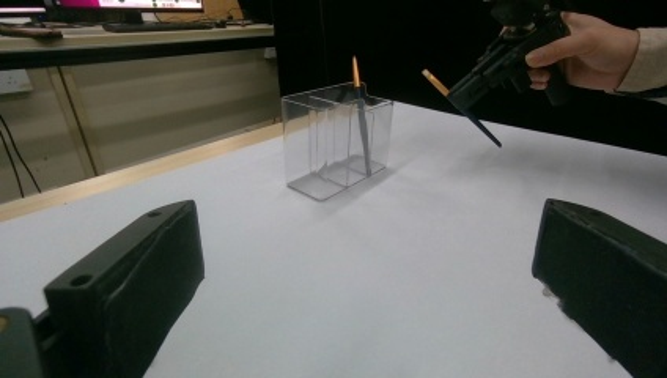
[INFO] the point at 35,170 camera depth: 117.7 centimeters
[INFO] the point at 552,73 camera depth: 40.4 centimeters
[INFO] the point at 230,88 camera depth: 174.3 centimeters
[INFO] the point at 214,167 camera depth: 42.6 centimeters
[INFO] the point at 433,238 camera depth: 30.8 centimeters
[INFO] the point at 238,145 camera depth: 54.6 centimeters
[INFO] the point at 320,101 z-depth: 36.2 centimeters
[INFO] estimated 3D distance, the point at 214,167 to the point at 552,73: 42.6 centimeters
